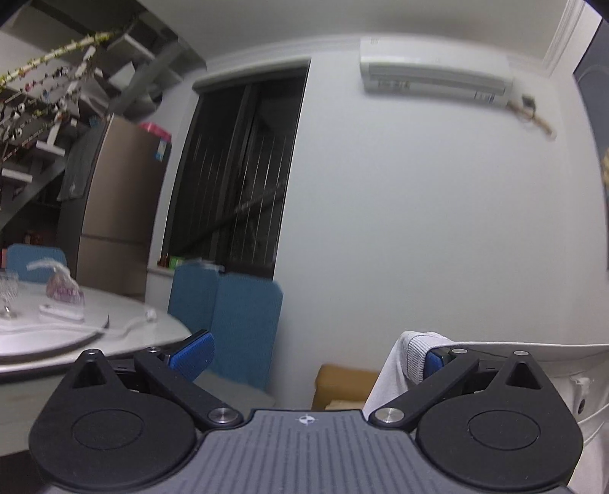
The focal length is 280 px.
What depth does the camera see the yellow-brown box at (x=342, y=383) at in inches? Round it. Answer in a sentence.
The camera sees the yellow-brown box at (x=342, y=383) at a depth of 43 in.
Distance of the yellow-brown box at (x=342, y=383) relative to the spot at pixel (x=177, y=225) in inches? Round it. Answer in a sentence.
The yellow-brown box at (x=342, y=383) lies at a distance from the spot at pixel (x=177, y=225) of about 55 in.
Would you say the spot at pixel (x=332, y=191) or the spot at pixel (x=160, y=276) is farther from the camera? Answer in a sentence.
As for the spot at pixel (x=332, y=191) and the spot at pixel (x=160, y=276), the farther away is the spot at pixel (x=160, y=276).
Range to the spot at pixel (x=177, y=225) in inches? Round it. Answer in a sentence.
Relative to the camera, the spot at pixel (x=177, y=225) sits at a depth of 68 in.
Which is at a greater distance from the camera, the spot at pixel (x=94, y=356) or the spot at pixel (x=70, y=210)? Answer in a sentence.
Comparing the spot at pixel (x=94, y=356) with the spot at pixel (x=70, y=210), the object at greater depth is the spot at pixel (x=70, y=210).
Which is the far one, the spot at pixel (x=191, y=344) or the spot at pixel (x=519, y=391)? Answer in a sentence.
As for the spot at pixel (x=191, y=344) and the spot at pixel (x=519, y=391), the farther away is the spot at pixel (x=191, y=344).
